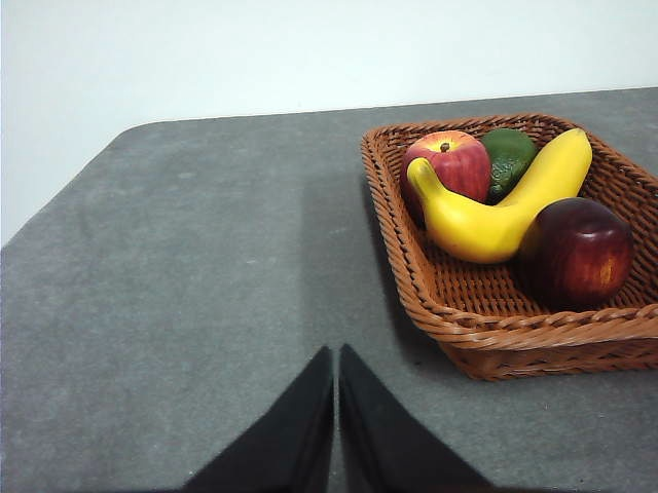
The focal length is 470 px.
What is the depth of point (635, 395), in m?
0.247
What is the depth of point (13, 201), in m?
0.739
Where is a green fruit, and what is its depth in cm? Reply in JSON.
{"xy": [510, 156], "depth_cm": 38.2}
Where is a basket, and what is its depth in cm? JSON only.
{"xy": [492, 328], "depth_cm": 20.8}
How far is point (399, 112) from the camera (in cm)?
67.6
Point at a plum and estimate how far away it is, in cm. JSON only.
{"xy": [576, 254], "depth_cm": 26.2}
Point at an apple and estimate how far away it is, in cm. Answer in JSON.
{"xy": [450, 164], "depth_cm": 33.9}
